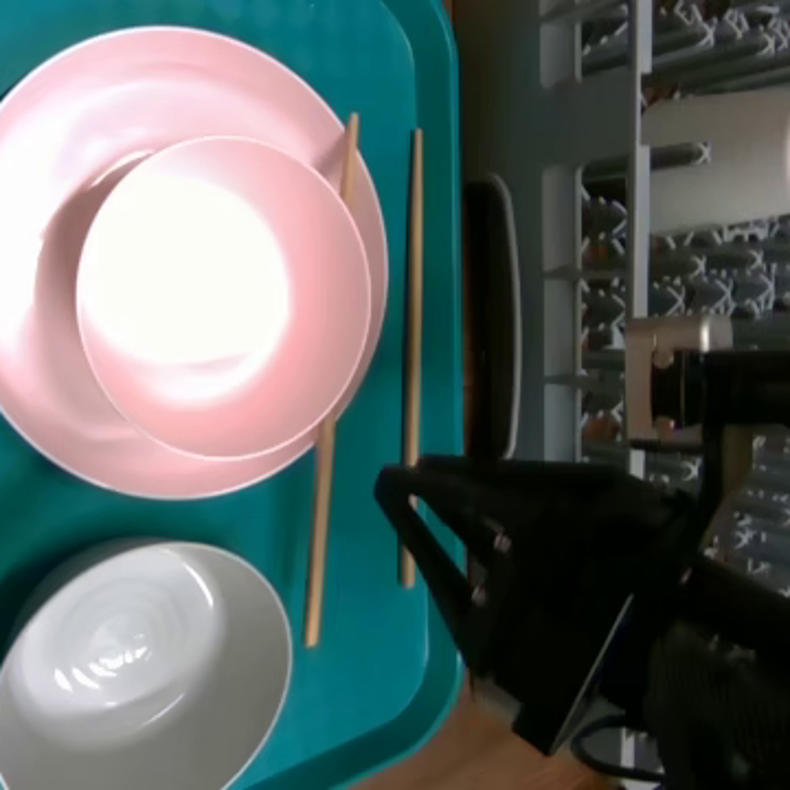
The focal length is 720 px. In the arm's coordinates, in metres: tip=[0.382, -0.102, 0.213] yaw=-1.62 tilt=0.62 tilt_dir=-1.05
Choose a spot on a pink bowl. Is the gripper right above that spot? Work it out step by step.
Pink bowl: pixel (224, 303)
Going straight down, the gripper lands at: (34, 424)
Error right in the image: about 0.084 m
Error up in the image: about 0.044 m
Image right, in the arm's axes = (cos(yaw), sin(yaw)) = (cos(-1.62), sin(-1.62)) = (-0.049, -0.999)
Image up, in the arm's axes = (-sin(yaw), cos(yaw)) = (0.999, -0.049)
Move = error right * image right + error up * image up = 0.084 * (-0.049, -0.999) + 0.044 * (0.999, -0.049) = (0.040, -0.086) m
Target = tip + move = (0.382, -0.102) + (0.040, -0.086) = (0.422, -0.188) m
Distance to move = sqrt(0.040^2 + (-0.086)^2) = 0.095 m
Lined up (within 0.02 m)? 0.095 >= 0.02, so no
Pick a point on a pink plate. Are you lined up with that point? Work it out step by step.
Pink plate: pixel (145, 88)
Going straight down, the gripper lands at: (34, 424)
Error right in the image: about 0.049 m
Error up in the image: about 0.128 m
Image right, in the arm's axes = (cos(yaw), sin(yaw)) = (cos(-1.62), sin(-1.62)) = (-0.049, -0.999)
Image up, in the arm's axes = (-sin(yaw), cos(yaw)) = (0.999, -0.049)
Move = error right * image right + error up * image up = 0.049 * (-0.049, -0.999) + 0.128 * (0.999, -0.049) = (0.125, -0.055) m
Target = tip + move = (0.382, -0.102) + (0.125, -0.055) = (0.507, -0.157) m
Distance to move = sqrt(0.125^2 + (-0.055)^2) = 0.137 m
Lined up (within 0.02 m)? 0.137 >= 0.02, so no
